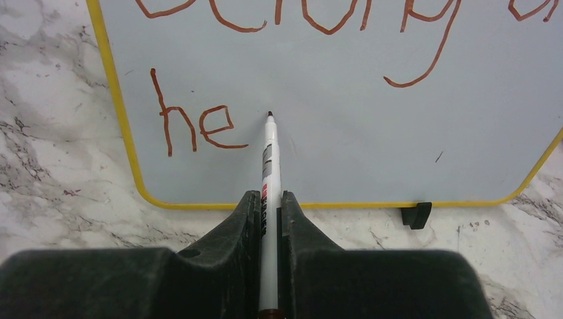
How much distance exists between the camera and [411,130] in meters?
0.222

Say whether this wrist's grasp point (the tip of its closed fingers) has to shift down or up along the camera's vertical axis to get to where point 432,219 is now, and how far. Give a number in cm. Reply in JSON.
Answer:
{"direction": "down", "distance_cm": 4.1}

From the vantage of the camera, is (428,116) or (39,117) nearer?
(428,116)

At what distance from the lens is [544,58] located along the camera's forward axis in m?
0.197

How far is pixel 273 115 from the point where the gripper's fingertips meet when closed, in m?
0.074

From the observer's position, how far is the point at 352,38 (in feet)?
0.584

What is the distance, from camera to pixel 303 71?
18.6cm

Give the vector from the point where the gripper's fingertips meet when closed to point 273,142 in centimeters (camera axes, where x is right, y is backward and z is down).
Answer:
(-0.1, -2.1, -3.0)

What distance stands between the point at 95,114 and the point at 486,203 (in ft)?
1.303

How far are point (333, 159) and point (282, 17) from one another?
0.363 ft

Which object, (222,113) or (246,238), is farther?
(222,113)

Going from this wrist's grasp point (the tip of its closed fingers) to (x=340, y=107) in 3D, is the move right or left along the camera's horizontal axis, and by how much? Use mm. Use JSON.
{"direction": "right", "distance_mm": 46}

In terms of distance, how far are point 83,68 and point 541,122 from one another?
1.403 ft

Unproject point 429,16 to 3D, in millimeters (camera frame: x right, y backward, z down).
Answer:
(89, -175, -89)

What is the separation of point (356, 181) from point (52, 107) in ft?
0.990

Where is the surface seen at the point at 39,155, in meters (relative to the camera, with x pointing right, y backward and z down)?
(-0.228, -0.267, -0.005)

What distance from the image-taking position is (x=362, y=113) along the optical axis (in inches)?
8.21

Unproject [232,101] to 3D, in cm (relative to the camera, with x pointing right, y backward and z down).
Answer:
(-3.4, -19.3, -4.0)

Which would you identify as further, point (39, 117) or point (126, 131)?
point (39, 117)

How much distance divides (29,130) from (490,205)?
0.456 meters

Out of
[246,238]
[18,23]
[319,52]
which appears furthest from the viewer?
[18,23]

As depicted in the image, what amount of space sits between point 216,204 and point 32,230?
0.162 m

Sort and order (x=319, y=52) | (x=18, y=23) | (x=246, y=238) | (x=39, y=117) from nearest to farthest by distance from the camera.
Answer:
(x=246, y=238) → (x=319, y=52) → (x=39, y=117) → (x=18, y=23)

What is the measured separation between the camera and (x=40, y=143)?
27.0 cm

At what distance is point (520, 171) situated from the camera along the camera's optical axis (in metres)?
0.259

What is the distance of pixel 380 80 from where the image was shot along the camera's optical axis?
0.195 m

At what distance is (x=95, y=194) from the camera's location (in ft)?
0.862
